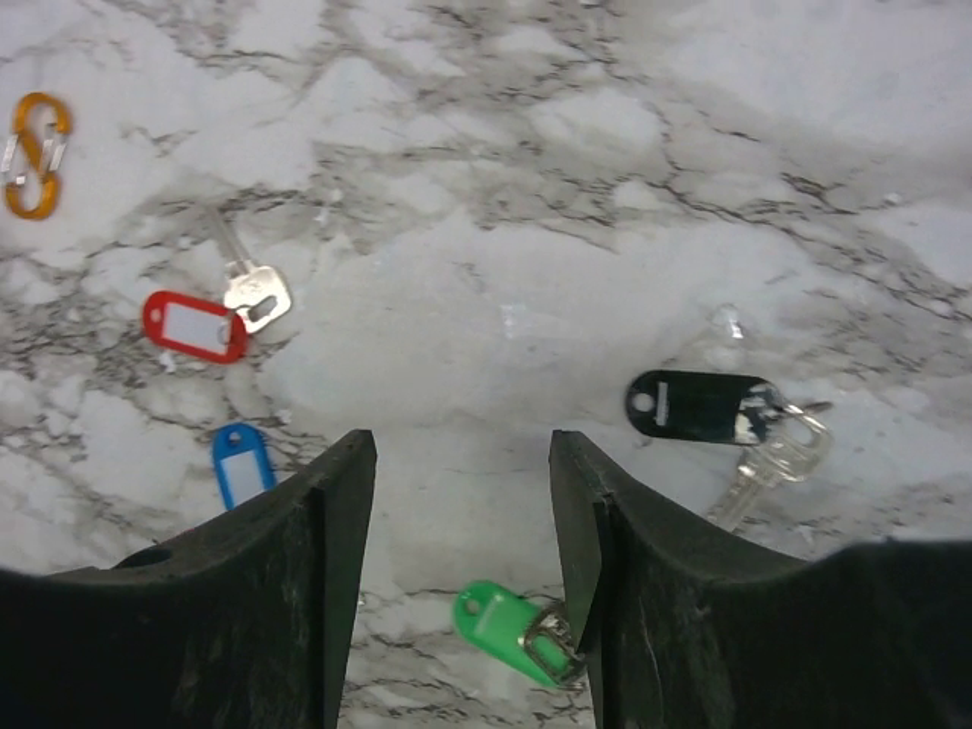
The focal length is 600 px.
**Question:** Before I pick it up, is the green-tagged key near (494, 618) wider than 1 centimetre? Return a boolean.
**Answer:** true

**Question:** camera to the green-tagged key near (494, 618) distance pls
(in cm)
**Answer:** 20.7 centimetres

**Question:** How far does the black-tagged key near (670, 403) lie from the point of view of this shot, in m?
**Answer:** 0.194 metres

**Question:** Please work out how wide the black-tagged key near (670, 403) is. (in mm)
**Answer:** 21 millimetres

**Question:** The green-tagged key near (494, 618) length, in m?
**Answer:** 0.045 metres

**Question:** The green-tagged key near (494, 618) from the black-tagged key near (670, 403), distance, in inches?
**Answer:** 3.8 inches

